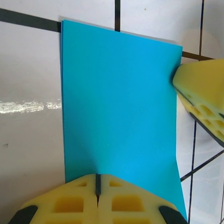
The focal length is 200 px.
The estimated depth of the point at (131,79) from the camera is 106 millimetres.
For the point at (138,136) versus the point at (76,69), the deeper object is the point at (138,136).
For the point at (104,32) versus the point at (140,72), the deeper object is the point at (140,72).
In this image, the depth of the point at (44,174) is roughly 75 millimetres.
